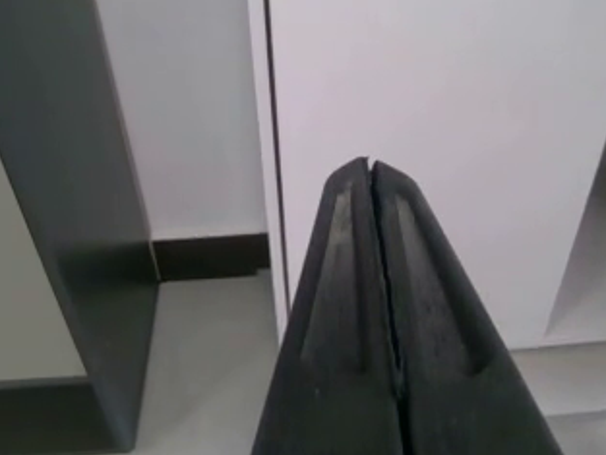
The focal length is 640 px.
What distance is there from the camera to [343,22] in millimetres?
287

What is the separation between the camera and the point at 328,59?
29.9 cm

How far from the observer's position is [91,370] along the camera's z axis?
0.45 metres

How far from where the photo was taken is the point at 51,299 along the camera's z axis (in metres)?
0.40

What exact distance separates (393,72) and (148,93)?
0.936 ft

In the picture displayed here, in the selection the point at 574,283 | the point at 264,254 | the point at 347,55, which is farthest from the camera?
the point at 264,254

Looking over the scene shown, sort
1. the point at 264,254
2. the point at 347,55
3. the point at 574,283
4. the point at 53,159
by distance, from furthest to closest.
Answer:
the point at 264,254
the point at 574,283
the point at 53,159
the point at 347,55

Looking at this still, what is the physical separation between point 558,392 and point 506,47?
337 millimetres

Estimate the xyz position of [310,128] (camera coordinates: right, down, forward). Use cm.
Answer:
(0.4, -5.1, 32.4)

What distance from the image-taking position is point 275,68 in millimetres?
300

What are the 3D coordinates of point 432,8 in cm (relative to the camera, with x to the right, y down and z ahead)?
(6.0, -10.0, 28.6)

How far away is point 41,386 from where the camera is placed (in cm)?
45.4

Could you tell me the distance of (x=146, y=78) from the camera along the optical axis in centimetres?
52.1

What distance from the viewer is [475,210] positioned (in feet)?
1.22

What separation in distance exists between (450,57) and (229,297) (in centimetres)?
40.1

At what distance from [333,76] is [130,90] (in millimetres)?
275

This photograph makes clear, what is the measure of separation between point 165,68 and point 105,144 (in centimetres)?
8.1

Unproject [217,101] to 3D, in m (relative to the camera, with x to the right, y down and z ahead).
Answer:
(-0.072, -0.107, 0.540)

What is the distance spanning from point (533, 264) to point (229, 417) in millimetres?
290

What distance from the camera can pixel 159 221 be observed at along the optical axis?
2.029 ft

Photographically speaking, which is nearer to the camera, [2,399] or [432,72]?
[432,72]

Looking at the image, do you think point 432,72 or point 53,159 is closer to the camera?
point 432,72

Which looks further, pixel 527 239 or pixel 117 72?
pixel 117 72
